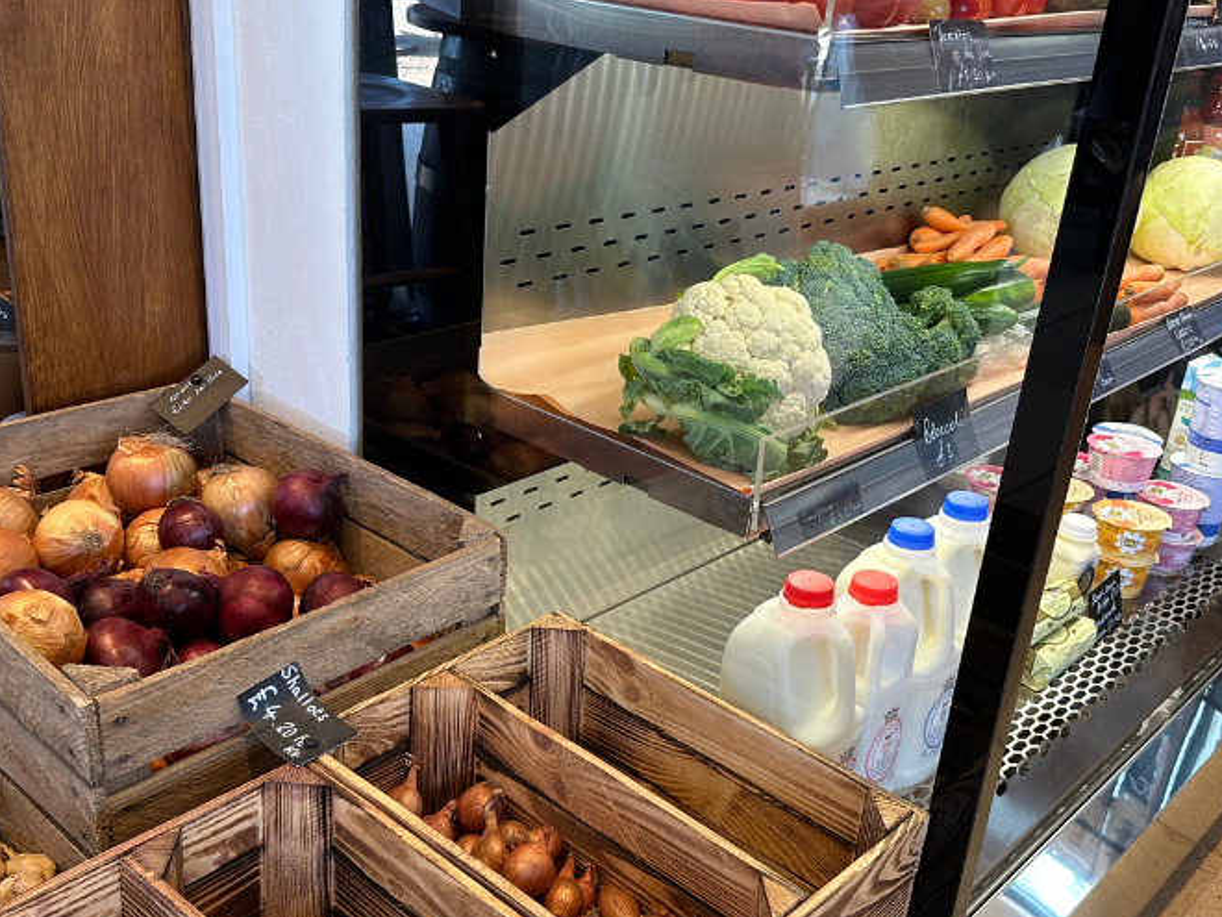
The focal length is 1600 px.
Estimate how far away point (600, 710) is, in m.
1.533
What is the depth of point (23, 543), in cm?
169.4
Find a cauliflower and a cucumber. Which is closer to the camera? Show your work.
Cauliflower: at (761, 338), depth ≈ 155.3 cm
Cucumber: at (943, 276), depth ≈ 178.1 cm
Depths: 155.3 < 178.1
Answer: cauliflower
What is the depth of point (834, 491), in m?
1.518
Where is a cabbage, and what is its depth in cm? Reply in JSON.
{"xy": [1193, 213], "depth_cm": 186.0}
